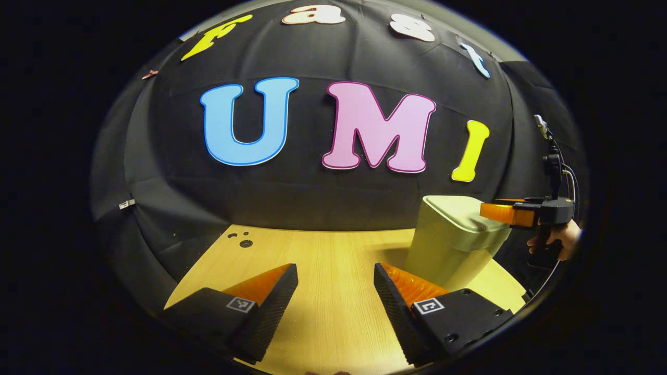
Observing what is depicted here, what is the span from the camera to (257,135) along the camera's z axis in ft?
1.358

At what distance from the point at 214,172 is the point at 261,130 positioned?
9.62 inches

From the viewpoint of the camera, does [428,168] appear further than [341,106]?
Yes

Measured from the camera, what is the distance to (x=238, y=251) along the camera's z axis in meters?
0.506

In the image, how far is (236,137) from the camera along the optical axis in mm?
407

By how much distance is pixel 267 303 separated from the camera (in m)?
0.076

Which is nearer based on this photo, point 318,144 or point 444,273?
point 444,273

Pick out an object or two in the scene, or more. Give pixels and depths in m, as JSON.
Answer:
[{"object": "wooden counter", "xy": [323, 260], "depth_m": 0.511}]

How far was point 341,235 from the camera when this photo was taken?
659mm

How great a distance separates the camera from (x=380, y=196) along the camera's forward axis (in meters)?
0.561

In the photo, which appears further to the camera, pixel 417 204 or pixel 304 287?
pixel 417 204

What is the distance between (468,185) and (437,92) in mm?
449

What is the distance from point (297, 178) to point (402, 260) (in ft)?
1.562

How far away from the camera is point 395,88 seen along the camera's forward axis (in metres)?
0.389

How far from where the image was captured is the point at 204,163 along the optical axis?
0.436m

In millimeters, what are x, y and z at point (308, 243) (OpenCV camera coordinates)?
(-99, 219, 597)

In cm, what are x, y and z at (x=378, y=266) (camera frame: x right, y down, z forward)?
(4.0, 7.7, 13.5)

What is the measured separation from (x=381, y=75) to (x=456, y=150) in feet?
1.304
